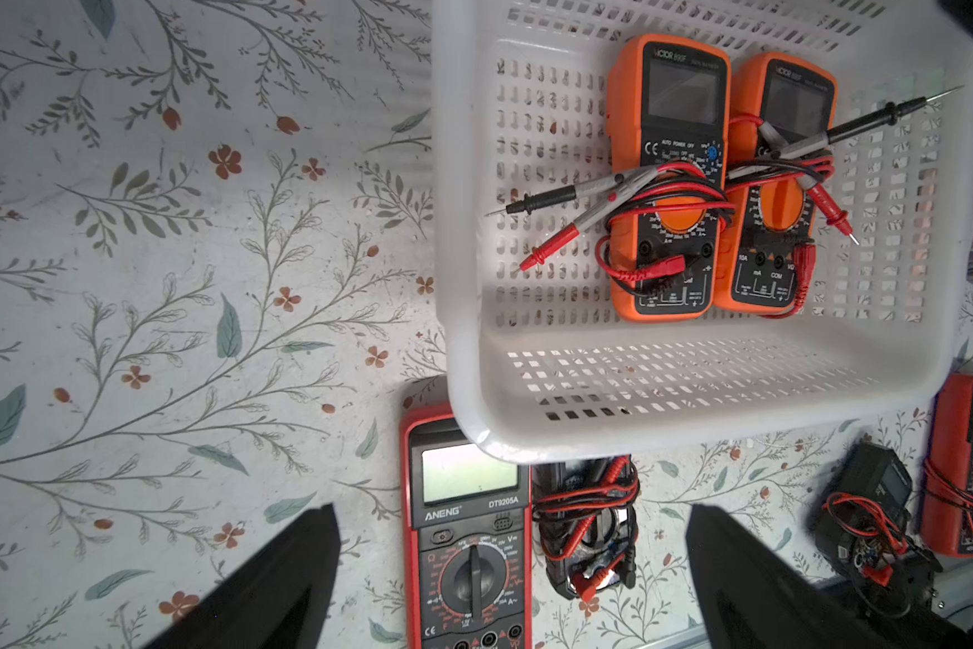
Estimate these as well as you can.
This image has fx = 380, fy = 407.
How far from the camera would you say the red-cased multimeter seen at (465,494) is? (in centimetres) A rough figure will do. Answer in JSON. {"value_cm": 24}
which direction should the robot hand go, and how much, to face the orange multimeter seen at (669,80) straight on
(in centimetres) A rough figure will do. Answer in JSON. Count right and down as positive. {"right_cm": 10, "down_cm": -10}
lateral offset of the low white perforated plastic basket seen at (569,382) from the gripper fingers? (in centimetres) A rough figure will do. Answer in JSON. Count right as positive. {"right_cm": 4}
